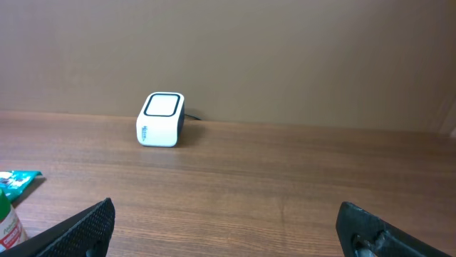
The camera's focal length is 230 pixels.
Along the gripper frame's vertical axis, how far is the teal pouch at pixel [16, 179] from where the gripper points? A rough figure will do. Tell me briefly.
Move the gripper 158 mm down.
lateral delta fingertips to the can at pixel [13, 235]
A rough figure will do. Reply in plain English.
227 mm to the left to line up with the can at pixel [13, 235].
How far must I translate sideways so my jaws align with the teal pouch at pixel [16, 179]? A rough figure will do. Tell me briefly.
339 mm to the left, roughly.
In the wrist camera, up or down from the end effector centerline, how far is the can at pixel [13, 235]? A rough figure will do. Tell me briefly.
Moving 135 mm down aligns it.
